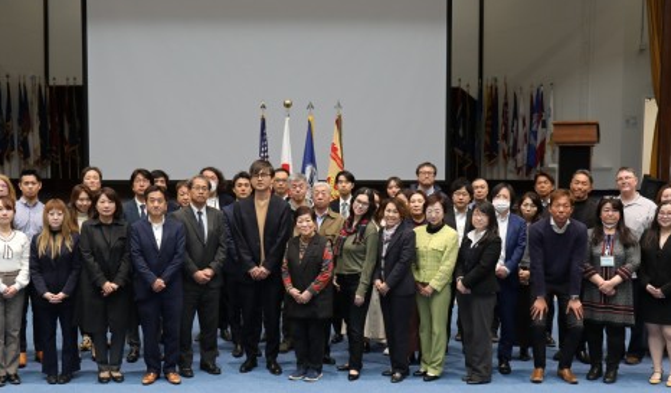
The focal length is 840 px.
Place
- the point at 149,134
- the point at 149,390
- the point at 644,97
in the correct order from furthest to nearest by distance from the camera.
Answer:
the point at 644,97, the point at 149,134, the point at 149,390

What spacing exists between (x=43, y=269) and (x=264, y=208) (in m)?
1.65

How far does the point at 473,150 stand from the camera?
14.1 metres

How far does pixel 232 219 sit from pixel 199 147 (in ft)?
15.6

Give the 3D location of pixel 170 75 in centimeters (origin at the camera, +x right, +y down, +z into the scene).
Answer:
(-216, -158, 1090)

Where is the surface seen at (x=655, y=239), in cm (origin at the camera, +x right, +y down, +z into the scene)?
(227, 31, 599)

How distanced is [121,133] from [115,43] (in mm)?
1161

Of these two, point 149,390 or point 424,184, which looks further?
point 424,184

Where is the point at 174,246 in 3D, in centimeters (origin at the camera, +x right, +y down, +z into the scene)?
(-115, 36, 598)

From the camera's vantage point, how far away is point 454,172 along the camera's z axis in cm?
1388

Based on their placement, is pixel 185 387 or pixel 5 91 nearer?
pixel 185 387

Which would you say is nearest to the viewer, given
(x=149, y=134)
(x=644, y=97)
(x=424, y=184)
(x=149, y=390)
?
(x=149, y=390)

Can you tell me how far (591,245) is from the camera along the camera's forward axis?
6051 millimetres

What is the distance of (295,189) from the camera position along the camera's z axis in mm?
6878

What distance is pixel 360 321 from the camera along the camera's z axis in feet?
20.3

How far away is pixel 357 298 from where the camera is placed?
606cm

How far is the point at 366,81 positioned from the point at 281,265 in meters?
5.22

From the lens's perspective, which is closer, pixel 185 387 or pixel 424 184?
pixel 185 387

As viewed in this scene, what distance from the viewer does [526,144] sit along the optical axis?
14047 millimetres

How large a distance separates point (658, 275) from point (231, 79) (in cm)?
656

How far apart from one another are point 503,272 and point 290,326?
1867 mm

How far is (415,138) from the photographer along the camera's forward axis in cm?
1116

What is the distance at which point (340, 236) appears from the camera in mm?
6311
